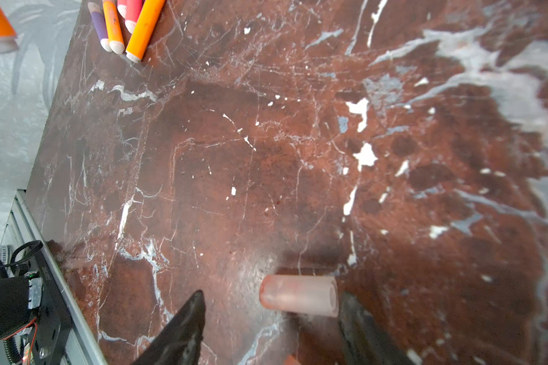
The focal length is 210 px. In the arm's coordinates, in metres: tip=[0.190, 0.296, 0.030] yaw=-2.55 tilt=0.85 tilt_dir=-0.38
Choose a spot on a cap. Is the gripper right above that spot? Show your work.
Cap: pixel (298, 295)
Spot straight below the gripper: (278, 294)
Gap right in the image: about 0.010 m
Gap up in the image: about 0.001 m
Image right, in the arm's axes = (cos(yaw), sin(yaw)) = (cos(-2.55), sin(-2.55)) = (-0.830, -0.558)
Image up, in the arm's axes = (-sin(yaw), cos(yaw)) = (0.558, -0.830)
Move = gap right * image right + gap up * image up = 0.010 * (-0.830, -0.558) + 0.001 * (0.558, -0.830) = (-0.008, -0.006) m
New position = tip + move = (0.190, 0.296) + (-0.008, -0.006) = (0.182, 0.290) m
Distance to move = sqrt((-0.008)^2 + (-0.006)^2) = 0.010 m
Lined up (within 0.02 m)? 0.010 < 0.02, so yes
